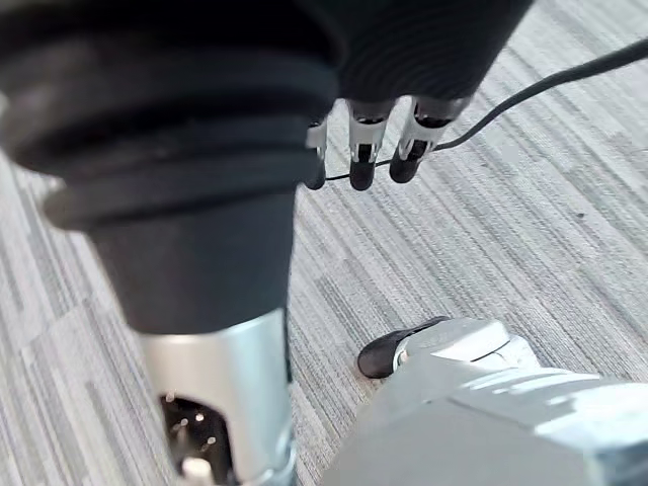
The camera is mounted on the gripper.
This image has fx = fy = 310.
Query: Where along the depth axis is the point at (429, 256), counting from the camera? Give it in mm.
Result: Around 600 mm.
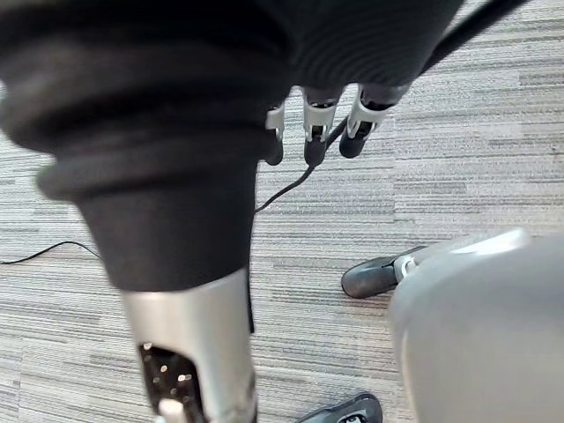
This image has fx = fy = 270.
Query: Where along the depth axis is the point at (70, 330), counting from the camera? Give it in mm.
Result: Around 775 mm.
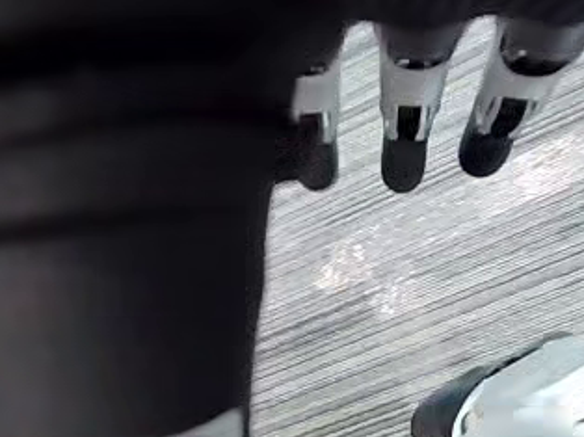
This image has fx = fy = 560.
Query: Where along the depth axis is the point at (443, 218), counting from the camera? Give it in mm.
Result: Around 617 mm.
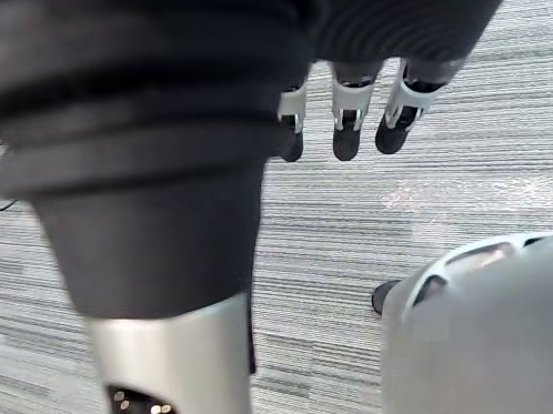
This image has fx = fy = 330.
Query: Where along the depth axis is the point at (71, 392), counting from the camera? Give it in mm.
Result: Around 795 mm.
